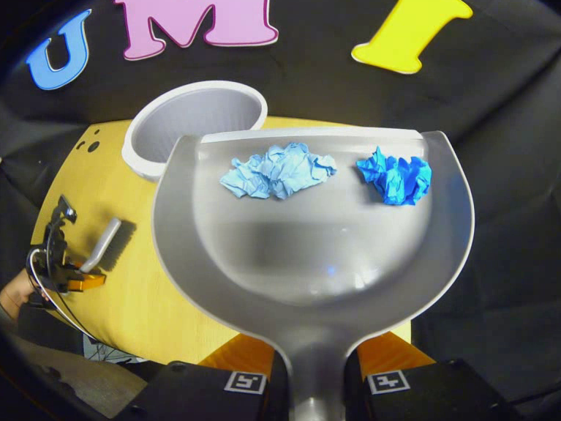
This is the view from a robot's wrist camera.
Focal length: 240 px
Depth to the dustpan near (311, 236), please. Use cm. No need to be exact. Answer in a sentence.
The picture puts the dustpan near (311, 236) at a depth of 15 cm.
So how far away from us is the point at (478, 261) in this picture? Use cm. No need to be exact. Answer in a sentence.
The camera sees the point at (478, 261) at a depth of 51 cm.
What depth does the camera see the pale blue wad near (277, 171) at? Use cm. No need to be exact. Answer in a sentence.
The depth of the pale blue wad near (277, 171) is 16 cm.
